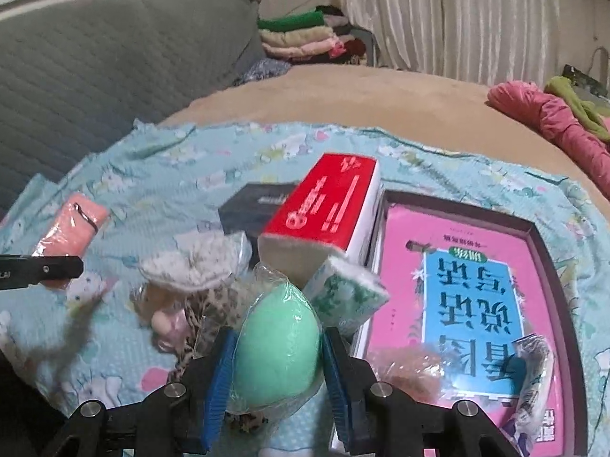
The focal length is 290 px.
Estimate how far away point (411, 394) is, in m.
0.16
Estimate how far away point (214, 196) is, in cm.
44.0
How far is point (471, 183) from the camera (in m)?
0.41
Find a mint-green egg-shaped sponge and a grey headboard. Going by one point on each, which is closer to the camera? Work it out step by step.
Mint-green egg-shaped sponge: at (277, 354), depth ≈ 10.7 cm
Grey headboard: at (97, 69), depth ≈ 59.3 cm
Compare the depths: 10.7 < 59.3
Closer to the camera: mint-green egg-shaped sponge
